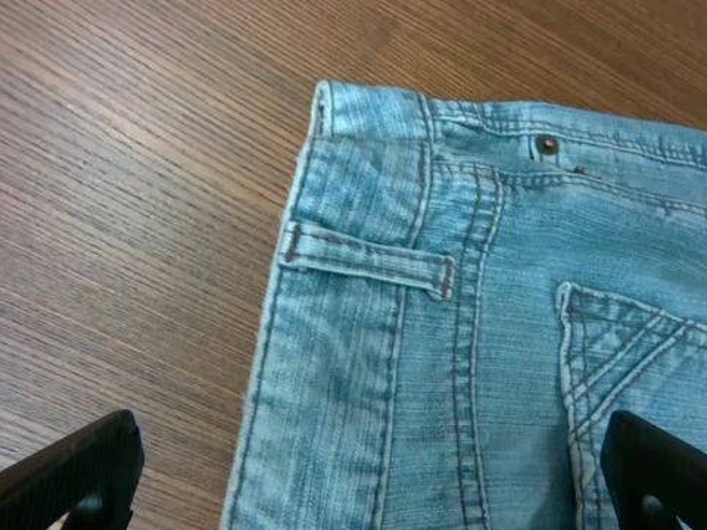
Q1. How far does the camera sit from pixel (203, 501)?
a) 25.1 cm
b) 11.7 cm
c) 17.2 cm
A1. c

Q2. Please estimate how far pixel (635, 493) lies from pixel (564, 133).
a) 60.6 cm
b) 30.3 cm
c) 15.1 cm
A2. c

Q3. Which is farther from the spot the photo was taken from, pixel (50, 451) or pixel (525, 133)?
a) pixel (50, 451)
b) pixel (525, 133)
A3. b

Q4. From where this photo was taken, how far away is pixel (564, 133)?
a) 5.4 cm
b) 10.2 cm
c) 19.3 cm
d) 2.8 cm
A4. c

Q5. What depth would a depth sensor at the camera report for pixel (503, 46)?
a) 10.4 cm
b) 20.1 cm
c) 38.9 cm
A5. b

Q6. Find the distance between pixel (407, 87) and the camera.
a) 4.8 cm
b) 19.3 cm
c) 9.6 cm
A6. b

